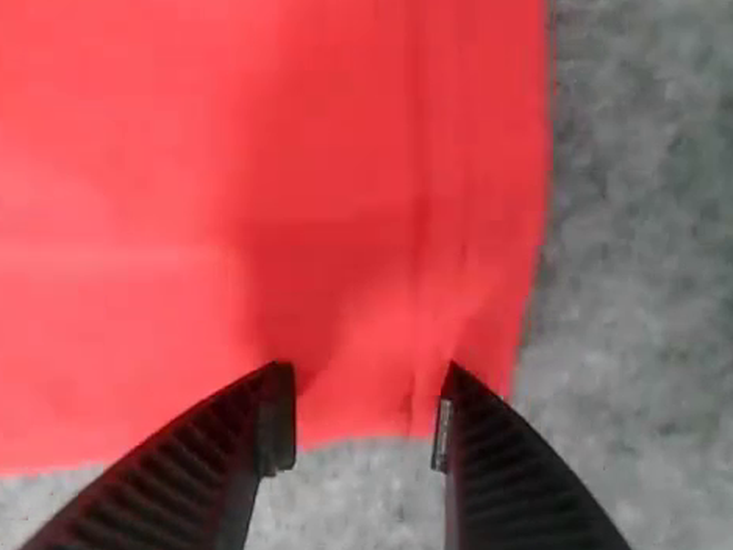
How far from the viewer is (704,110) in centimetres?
11.1

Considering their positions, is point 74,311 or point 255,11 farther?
point 74,311

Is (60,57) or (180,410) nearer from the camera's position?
(60,57)

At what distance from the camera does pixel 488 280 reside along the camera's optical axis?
120 millimetres

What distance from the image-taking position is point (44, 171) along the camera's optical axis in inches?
4.38

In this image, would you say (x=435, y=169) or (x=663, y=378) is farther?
(x=663, y=378)

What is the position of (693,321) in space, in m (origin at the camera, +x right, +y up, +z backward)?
(0.059, -0.008, -0.129)

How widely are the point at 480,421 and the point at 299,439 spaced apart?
0.129 feet

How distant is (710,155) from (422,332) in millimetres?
54

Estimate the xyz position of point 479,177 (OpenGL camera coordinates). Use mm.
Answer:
(18, 15, -111)

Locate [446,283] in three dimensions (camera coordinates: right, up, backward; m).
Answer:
(0.014, -0.001, -0.120)

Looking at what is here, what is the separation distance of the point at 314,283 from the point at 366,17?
44 mm

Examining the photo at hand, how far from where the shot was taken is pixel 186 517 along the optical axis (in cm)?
9.1

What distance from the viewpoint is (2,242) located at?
0.385ft

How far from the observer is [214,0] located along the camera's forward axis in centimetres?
10.0

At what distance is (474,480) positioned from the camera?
99 millimetres

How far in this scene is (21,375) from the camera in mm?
127

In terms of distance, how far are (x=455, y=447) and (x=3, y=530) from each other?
0.11 meters

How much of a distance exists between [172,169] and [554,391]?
8.1cm

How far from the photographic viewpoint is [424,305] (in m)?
0.12

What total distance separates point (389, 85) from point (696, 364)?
78mm
